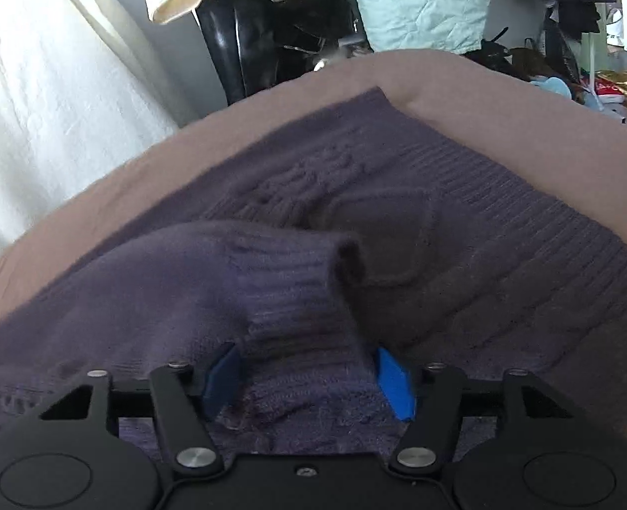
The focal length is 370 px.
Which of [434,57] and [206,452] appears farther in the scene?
[434,57]

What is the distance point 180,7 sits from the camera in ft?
1.997

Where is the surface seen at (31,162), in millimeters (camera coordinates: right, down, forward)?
(-646, -216, 652)

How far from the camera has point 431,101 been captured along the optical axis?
39.3cm

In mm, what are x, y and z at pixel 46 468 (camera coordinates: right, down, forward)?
(-45, 36, 43)

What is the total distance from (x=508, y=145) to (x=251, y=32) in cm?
68.5

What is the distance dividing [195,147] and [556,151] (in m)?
0.437

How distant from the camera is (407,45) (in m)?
0.770

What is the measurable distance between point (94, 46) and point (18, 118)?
0.240 metres

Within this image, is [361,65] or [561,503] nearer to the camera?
[561,503]

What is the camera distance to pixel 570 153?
264mm

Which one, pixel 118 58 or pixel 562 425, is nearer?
pixel 562 425

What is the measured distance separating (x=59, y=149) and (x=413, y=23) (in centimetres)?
86.6

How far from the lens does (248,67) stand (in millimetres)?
787

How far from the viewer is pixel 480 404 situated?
0.081 meters

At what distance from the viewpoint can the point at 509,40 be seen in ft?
3.939

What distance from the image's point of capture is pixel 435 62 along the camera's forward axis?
0.493 metres

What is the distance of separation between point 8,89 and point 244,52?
0.571 m

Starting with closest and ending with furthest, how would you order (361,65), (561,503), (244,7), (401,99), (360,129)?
(561,503), (360,129), (401,99), (361,65), (244,7)

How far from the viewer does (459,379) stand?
86 mm

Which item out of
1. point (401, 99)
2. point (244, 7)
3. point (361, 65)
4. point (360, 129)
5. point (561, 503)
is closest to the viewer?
point (561, 503)

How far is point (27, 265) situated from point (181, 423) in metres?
0.530

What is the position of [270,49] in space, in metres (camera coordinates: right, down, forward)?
(-0.100, -0.493, 0.787)
